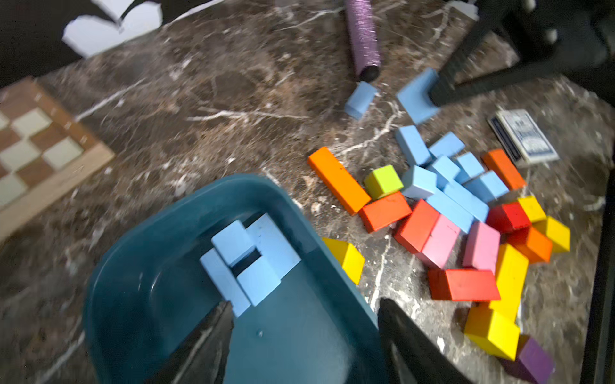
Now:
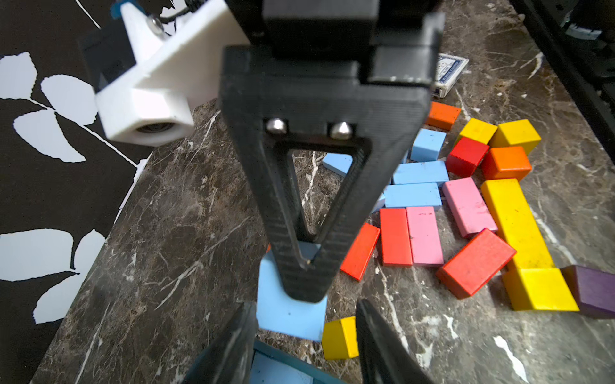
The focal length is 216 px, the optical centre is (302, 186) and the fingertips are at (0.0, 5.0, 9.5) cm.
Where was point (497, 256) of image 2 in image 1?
[486, 292]
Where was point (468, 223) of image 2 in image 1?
[476, 259]
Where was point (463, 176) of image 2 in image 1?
[495, 227]
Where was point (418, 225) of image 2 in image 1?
[441, 232]
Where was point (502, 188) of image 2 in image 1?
[515, 257]
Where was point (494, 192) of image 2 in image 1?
[508, 255]
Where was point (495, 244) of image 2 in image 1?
[490, 284]
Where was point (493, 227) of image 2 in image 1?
[493, 274]
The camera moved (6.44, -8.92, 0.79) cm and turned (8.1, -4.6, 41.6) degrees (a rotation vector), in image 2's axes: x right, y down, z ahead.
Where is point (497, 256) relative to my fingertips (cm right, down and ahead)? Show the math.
Match in image 1: (486, 292)
Lens distortion: small
With the camera's turn undone = (486, 292) rotated by (-8.1, 4.6, -41.6) degrees = (564, 161)
Shift in y = 161 − 256 = -95 px
Pixels from centre = 161 − 186 = -25 px
Depth = (focal length × move down − pixels from centre × move ahead) ÷ shift = (216 × (-8.92) − (-25) × 0.79) ÷ (-95) = (-1926.72 − (-19.75)) ÷ (-95) = -1906.97 ÷ (-95) = 20.1 cm
Right of the camera ≈ 18.3 cm
Down from the camera ≈ 6.2 cm
From the fingertips = (right, down, depth) − fingertips = (18.3, 6.2, 20.1) − (0.0, 5.0, 9.5) = (18.3, 1.2, 10.6) cm
Between the fingers? no
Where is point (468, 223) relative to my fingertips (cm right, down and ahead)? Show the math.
Match in image 1: (476, 259)
Lens distortion: small
With the camera's turn undone = (476, 259) rotated by (-8.1, 4.6, -41.6) degrees = (525, 142)
Shift in y = 142 − 223 = -81 px
Pixels from centre = 142 − 186 = -44 px
Depth = (focal length × move down − pixels from centre × move ahead) ÷ shift = (216 × (-8.92) − (-44) × 0.79) ÷ (-81) = (-1926.72 − (-34.76)) ÷ (-81) = -1891.96 ÷ (-81) = 23.4 cm
Right of the camera ≈ 18.1 cm
Down from the camera ≈ 3.8 cm
From the fingertips = (right, down, depth) − fingertips = (18.1, 3.8, 23.4) − (0.0, 5.0, 9.5) = (18.1, -1.2, 13.9) cm
Between the fingers? no
